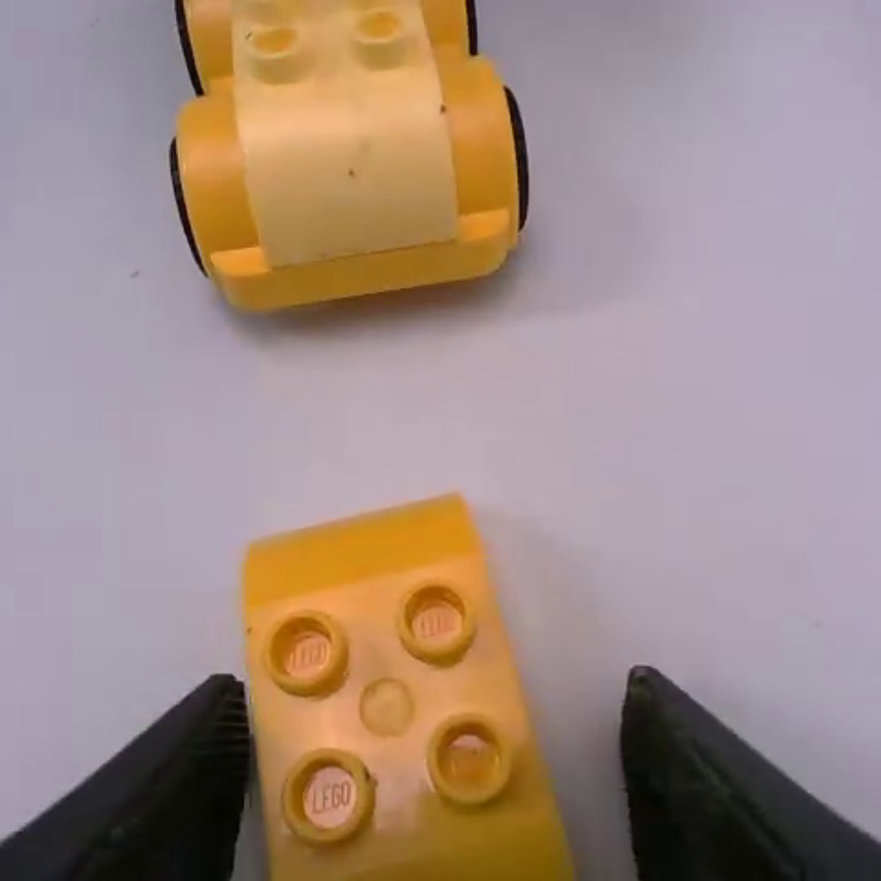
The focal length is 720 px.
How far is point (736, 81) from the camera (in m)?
0.17
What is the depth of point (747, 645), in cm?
10.5
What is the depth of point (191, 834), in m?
0.08
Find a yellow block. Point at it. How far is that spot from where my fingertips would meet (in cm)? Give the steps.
Where the fingertips would meet: pixel (433, 713), depth ~ 9.5 cm
Yellow block: pixel (402, 771), depth ~ 7.9 cm
Forward = object depth - fingertip depth = 7.9 - 9.5 = -1.6 cm
Right of the fingertips ~ -0.3 cm
Down from the fingertips ~ 0.1 cm
Distance = sqrt(forward**2 + right**2 + down**2) = sqrt((-1.6)**2 + (-0.3)**2 + 0.1**2) = 1.6 cm
